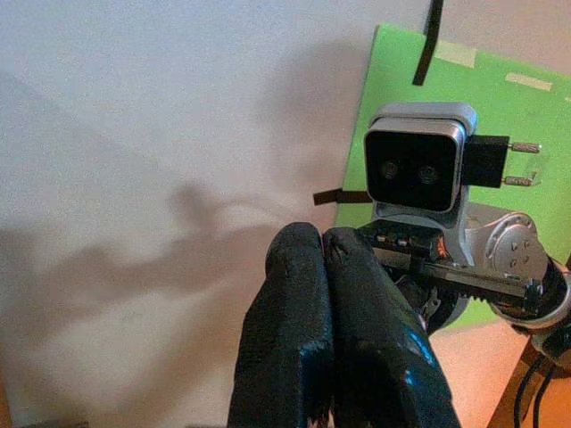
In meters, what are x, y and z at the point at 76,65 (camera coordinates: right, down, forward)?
(-0.188, -0.132, 0.316)

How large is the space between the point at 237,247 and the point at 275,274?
38.9 centimetres

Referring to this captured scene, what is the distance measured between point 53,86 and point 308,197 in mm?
294

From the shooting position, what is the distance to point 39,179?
1.108 ft

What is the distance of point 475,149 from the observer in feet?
0.515

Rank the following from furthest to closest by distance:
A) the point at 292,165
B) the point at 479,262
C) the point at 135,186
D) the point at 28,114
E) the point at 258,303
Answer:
the point at 292,165 > the point at 135,186 > the point at 28,114 > the point at 479,262 > the point at 258,303

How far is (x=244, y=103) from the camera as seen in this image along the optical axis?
390mm

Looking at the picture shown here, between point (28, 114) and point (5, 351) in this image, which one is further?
point (5, 351)

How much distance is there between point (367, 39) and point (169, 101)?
0.778 ft

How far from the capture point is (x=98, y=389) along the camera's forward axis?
0.454 meters

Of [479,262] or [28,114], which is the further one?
[28,114]

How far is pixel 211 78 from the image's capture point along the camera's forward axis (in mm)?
367

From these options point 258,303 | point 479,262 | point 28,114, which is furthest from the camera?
point 28,114

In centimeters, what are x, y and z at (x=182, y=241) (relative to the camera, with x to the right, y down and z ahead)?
(-12.5, 3.1, 42.2)

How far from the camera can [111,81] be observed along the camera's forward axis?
0.332m

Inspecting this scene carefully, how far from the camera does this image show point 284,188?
450 millimetres

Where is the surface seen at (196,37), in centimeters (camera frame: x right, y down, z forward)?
(-9.0, -17.2, 34.8)

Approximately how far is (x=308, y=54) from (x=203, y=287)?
1.005 feet

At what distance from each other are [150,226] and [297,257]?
36.0cm

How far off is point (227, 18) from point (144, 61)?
0.091 meters

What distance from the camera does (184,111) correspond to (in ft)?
1.210

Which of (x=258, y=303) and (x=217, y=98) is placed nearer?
(x=258, y=303)

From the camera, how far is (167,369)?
0.487m
